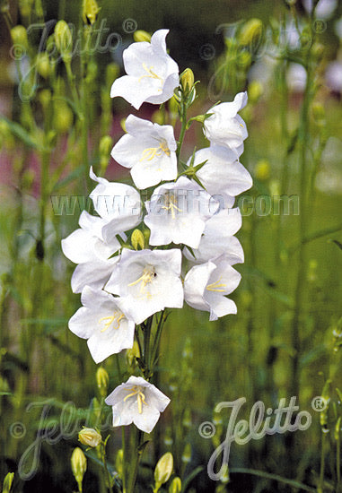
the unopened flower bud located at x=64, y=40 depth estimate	514 mm.
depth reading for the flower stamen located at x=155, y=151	417 mm.
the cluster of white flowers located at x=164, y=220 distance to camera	414 mm.
